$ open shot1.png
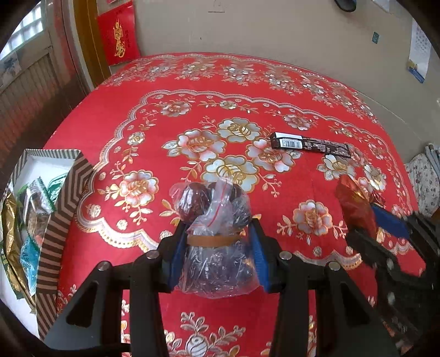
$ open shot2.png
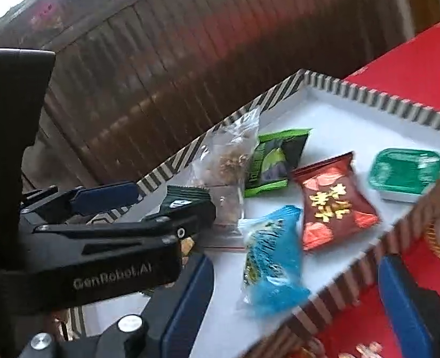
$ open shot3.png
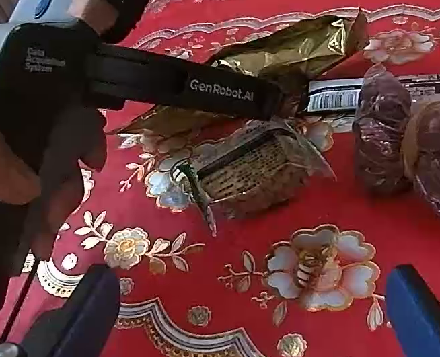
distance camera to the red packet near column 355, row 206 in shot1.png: 10.2 cm.
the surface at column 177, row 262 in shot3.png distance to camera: 21.2 cm.
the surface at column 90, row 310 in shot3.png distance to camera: 9.8 cm.
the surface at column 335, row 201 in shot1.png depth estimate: 17.3 cm.
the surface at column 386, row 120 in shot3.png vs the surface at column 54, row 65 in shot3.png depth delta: 3.1 cm.
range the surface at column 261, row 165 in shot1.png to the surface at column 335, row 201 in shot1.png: 10.6 cm.
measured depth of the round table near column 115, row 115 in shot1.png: 24.6 cm.
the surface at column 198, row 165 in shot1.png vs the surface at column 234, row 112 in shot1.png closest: The surface at column 198, row 165 in shot1.png.
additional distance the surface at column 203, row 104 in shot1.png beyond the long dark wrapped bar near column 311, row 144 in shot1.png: 5.2 cm.
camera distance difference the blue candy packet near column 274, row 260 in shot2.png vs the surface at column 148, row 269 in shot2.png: 6.2 cm.
